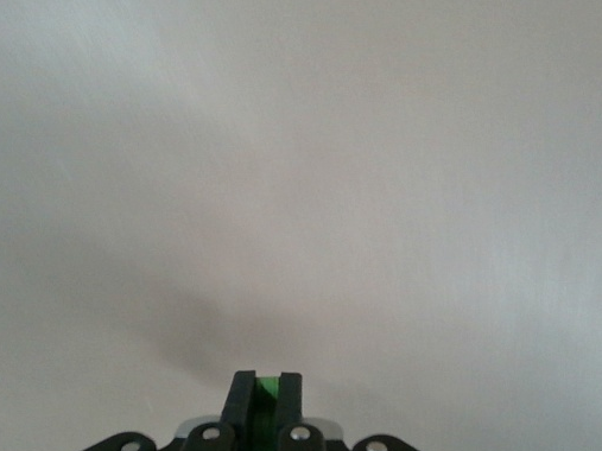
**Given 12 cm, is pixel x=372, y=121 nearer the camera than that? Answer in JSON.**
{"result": false}

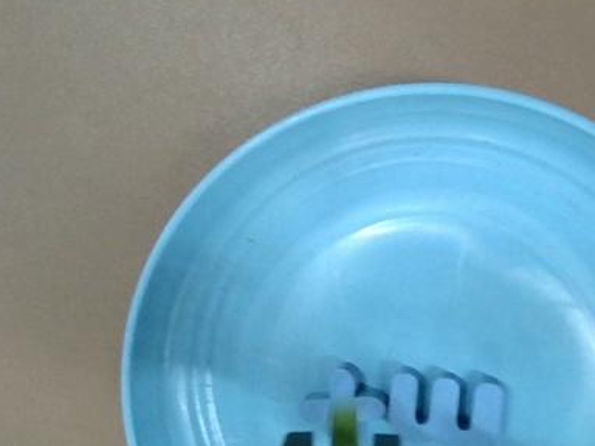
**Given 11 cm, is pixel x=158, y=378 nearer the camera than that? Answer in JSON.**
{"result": false}

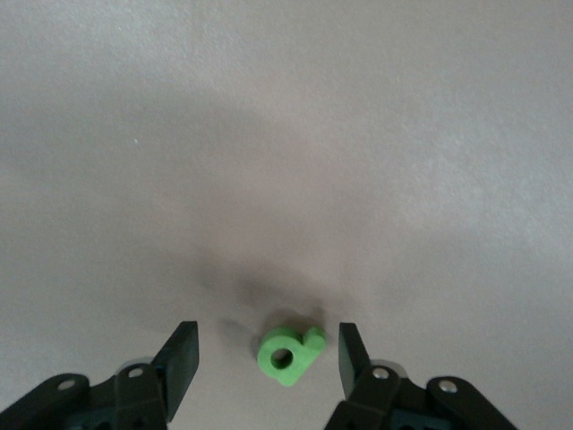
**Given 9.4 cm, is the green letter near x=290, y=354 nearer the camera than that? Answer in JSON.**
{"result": false}

